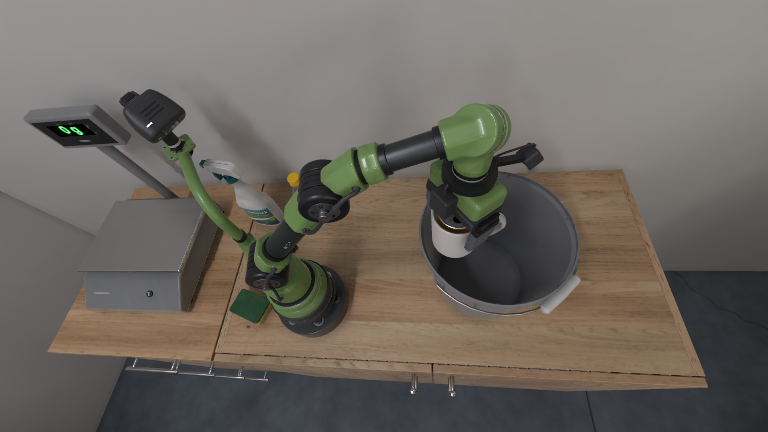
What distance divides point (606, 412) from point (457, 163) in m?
1.53

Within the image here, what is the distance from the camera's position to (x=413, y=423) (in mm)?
1370

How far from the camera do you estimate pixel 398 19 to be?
0.57 meters

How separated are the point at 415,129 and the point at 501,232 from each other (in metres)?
0.34

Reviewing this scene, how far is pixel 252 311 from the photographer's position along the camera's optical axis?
2.632 feet

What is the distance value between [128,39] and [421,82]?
2.000ft

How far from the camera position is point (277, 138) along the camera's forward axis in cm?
86.6

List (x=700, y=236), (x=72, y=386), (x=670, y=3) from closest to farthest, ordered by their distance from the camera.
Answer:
1. (x=670, y=3)
2. (x=700, y=236)
3. (x=72, y=386)

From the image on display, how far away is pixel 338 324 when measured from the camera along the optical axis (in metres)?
0.78

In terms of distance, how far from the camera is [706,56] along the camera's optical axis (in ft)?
1.97

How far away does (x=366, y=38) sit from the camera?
0.61 metres

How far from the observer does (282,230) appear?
462 millimetres

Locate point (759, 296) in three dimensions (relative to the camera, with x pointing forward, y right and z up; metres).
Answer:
(1.426, 1.721, -0.369)

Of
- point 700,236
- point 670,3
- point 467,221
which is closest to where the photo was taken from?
point 467,221

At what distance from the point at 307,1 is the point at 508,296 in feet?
2.48

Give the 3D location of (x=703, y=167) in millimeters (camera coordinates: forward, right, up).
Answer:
(873, 896, 136)

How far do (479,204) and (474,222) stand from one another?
0.03 meters

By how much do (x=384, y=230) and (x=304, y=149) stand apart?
12.96 inches

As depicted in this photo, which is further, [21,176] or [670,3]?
[21,176]

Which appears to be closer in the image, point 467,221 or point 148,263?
point 467,221

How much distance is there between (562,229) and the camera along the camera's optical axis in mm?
586

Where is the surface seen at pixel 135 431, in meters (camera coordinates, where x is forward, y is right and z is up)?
(1.510, -1.206, -1.045)

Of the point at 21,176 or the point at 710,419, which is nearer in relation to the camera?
the point at 21,176
